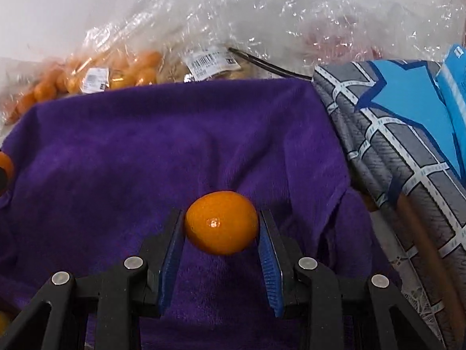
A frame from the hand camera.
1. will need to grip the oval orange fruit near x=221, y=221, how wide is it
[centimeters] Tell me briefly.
3.4 centimetres, roughly.
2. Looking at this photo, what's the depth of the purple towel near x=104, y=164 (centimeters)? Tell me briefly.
20.3 centimetres or so.
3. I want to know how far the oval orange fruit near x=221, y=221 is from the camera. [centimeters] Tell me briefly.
That's 10.6 centimetres.
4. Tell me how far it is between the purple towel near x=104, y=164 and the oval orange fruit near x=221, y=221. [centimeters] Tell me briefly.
Roughly 14.4 centimetres in a straight line.
